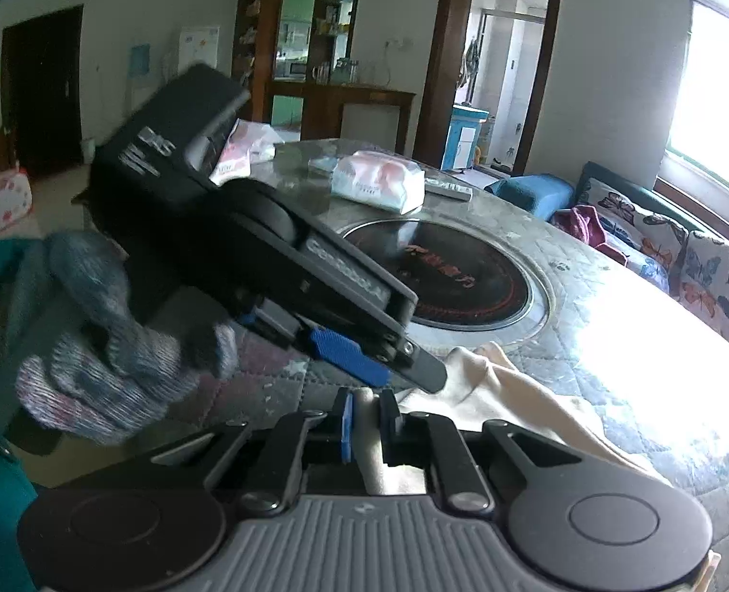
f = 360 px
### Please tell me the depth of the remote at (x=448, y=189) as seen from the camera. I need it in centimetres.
Approximately 60.2 cm.

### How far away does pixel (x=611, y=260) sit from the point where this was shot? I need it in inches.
Roughly 20.3 in.

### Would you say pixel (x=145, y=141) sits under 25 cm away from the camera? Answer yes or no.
Yes.

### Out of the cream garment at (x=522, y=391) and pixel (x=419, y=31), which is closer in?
Looks like the cream garment at (x=522, y=391).

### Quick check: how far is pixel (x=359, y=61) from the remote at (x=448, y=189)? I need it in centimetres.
About 244.9 cm, straight-line.

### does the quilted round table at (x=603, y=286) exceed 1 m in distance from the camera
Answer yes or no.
No.

